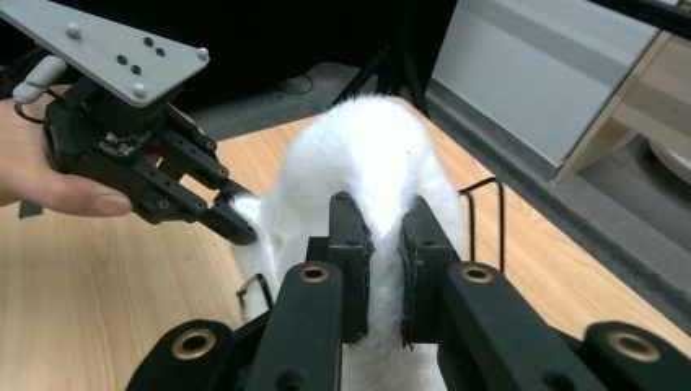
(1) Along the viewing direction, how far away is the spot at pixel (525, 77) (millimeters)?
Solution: About 1351 millimeters.
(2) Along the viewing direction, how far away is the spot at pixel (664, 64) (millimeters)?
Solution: About 1021 millimeters.
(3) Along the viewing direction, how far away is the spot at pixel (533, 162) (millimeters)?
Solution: About 1444 millimeters.
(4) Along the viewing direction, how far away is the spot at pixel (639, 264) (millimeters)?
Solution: About 1170 millimeters.
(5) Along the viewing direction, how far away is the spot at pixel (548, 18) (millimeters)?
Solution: About 1205 millimeters.
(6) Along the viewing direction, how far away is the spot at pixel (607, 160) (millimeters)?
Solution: About 1554 millimeters.
